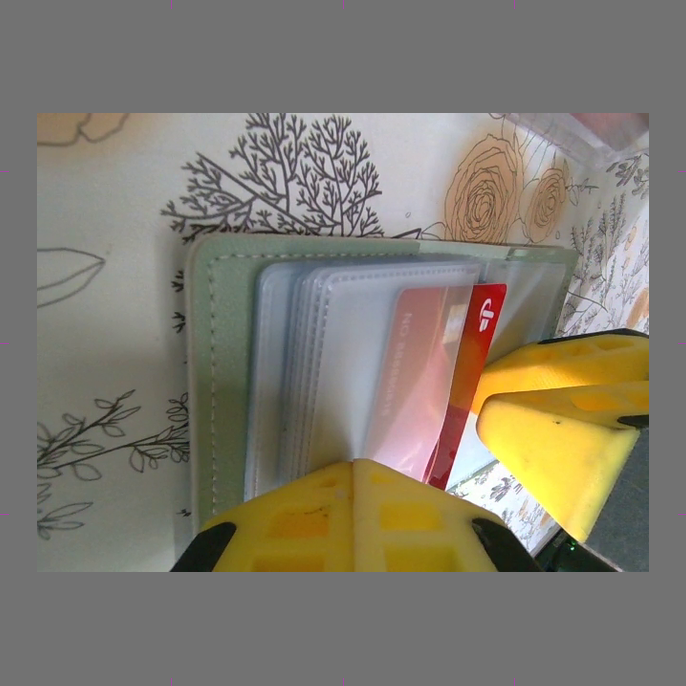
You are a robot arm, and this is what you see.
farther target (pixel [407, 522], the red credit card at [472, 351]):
red credit card at [472, 351]
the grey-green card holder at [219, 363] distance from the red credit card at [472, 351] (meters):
0.075
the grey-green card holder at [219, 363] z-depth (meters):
0.068
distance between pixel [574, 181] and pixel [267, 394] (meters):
0.145
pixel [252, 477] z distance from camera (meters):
0.081
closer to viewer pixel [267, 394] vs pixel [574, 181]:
pixel [267, 394]
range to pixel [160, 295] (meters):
0.062
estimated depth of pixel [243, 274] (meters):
0.066
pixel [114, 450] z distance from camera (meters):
0.066
